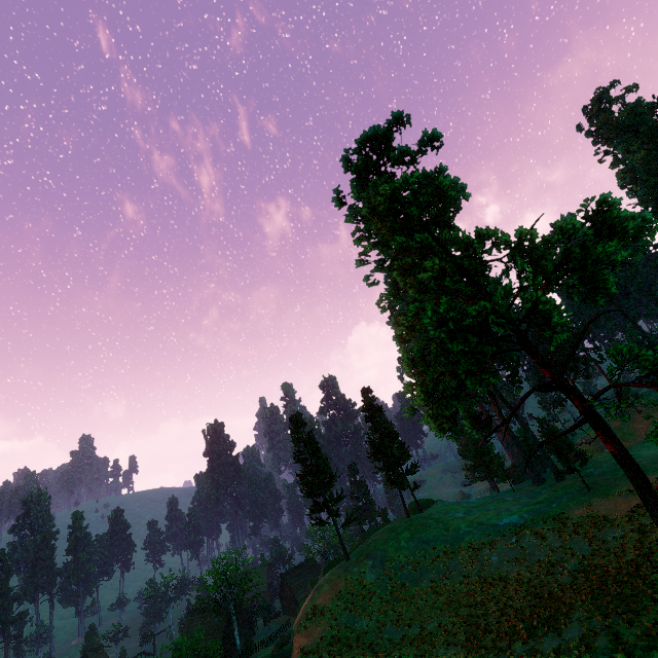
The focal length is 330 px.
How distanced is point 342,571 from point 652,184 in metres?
69.5

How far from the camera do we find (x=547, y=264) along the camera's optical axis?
968 centimetres

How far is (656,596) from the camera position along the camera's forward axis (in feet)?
50.0

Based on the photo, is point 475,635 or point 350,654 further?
point 350,654

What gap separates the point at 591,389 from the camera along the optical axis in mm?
73188

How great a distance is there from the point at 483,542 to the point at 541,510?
21.5 feet

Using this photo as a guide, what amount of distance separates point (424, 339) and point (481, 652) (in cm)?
2054

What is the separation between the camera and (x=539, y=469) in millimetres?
64062

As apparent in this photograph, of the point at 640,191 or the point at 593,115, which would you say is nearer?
the point at 640,191

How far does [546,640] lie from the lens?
16.6 metres

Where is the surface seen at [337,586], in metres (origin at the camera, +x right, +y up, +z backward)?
(0.83, -24.54, -31.34)

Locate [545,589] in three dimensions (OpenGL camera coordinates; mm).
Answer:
(14503, -17465, -22047)

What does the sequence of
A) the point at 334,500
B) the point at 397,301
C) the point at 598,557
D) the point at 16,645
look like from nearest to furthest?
1. the point at 397,301
2. the point at 598,557
3. the point at 334,500
4. the point at 16,645

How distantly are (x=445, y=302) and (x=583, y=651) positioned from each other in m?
18.4

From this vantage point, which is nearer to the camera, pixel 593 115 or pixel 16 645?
pixel 593 115

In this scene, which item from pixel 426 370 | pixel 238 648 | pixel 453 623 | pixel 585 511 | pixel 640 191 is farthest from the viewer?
pixel 238 648

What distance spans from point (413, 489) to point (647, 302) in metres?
67.3

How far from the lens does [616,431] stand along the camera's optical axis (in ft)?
173

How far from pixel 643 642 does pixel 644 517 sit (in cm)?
1363

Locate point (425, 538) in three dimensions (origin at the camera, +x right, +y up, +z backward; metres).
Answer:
(9.89, -21.52, -33.84)

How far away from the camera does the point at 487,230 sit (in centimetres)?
1053

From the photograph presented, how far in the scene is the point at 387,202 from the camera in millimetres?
11133

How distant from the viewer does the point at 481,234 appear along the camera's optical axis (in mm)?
10641
